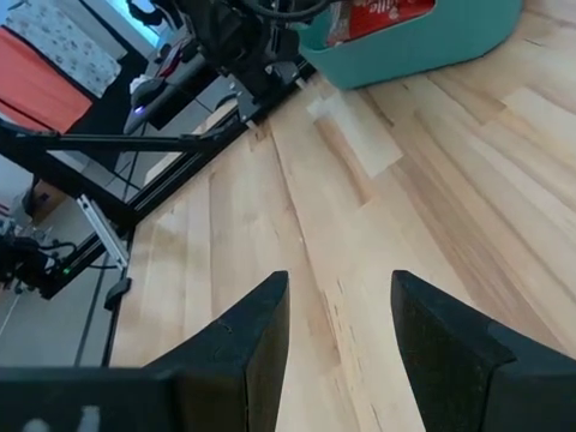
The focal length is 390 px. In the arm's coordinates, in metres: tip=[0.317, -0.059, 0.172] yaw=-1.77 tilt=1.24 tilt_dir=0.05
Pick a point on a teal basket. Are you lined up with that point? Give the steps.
Teal basket: pixel (448, 36)
Where the gripper would land if lowered straight down: below the image
Error right in the image ≈ 0.076 m
Error up in the image ≈ 0.334 m
Image right, in the arm's axes = (cos(yaw), sin(yaw)) = (cos(-1.77), sin(-1.77)) = (-0.198, -0.980)
Image up, in the arm's axes = (-sin(yaw), cos(yaw)) = (0.980, -0.198)
Move = error right * image right + error up * image up = 0.076 * (-0.198, -0.980) + 0.334 * (0.980, -0.198) = (0.312, -0.141) m
Goal = tip + move = (0.317, -0.059) + (0.312, -0.141) = (0.629, -0.200) m
Distance to move = sqrt(0.312^2 + (-0.141)^2) = 0.342 m
Lined up (within 0.02 m)? 0.342 >= 0.02, so no
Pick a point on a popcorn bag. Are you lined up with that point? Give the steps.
Popcorn bag: pixel (349, 29)
Where the gripper would land if lowered straight down: below the image
Error right in the image ≈ -0.004 m
Error up in the image ≈ 0.385 m
Image right, in the arm's axes = (cos(yaw), sin(yaw)) = (cos(-1.77), sin(-1.77)) = (-0.198, -0.980)
Image up, in the arm's axes = (-sin(yaw), cos(yaw)) = (0.980, -0.198)
Move = error right * image right + error up * image up = -0.004 * (-0.198, -0.980) + 0.385 * (0.980, -0.198) = (0.378, -0.072) m
Goal = tip + move = (0.317, -0.059) + (0.378, -0.072) = (0.695, -0.131) m
Distance to move = sqrt(0.378^2 + (-0.072)^2) = 0.385 m
Lined up (within 0.02 m)? 0.385 >= 0.02, so no
